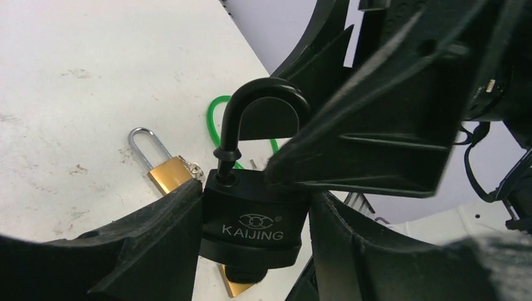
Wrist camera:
With only the camera's flash lighting them and equally reflective surfaces, which should I tell someone will look dimmer, the black padlock at column 253, row 216 or the brass padlock at column 172, row 172?
The brass padlock.
Quick one: tapping the black padlock at column 253, row 216 to move it nearer the brass padlock at column 172, row 172. right or left side, as seen in the image?
Right.
Which way should the brass padlock at column 172, row 172 slide to get closer to the centre of the photo, left or right?
Right.
